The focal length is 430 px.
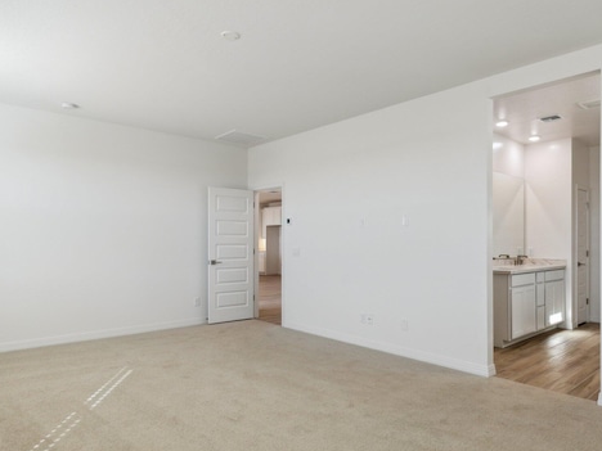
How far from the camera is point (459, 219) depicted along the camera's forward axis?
4.20 metres

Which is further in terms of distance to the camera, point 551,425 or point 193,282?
point 193,282

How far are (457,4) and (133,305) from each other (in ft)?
16.7

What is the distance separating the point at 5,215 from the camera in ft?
16.1

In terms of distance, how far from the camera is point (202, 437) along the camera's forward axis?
274 cm

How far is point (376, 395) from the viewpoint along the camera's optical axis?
347 centimetres

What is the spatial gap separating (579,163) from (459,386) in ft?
15.0

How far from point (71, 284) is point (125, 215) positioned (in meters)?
1.09

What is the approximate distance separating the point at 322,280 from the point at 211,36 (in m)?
3.42

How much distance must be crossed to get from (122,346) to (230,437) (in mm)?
2885

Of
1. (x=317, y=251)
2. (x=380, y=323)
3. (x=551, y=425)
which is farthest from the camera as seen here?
(x=317, y=251)

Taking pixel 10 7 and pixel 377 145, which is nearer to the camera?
pixel 10 7

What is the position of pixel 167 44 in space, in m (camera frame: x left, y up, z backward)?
(1.03, 1.41, -3.38)

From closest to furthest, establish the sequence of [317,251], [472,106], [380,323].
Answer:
[472,106], [380,323], [317,251]

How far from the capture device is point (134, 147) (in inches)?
231

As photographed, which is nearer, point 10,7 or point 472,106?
point 10,7

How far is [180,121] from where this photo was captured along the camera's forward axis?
5.55m

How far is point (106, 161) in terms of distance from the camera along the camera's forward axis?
563cm

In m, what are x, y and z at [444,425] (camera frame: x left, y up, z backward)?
(-0.97, -1.35, -2.87)

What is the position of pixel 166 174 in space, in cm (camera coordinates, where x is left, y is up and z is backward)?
(191, 73, -617)

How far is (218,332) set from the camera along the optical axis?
588 cm

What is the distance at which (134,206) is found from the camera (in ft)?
19.2

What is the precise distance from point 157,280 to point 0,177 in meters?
2.21
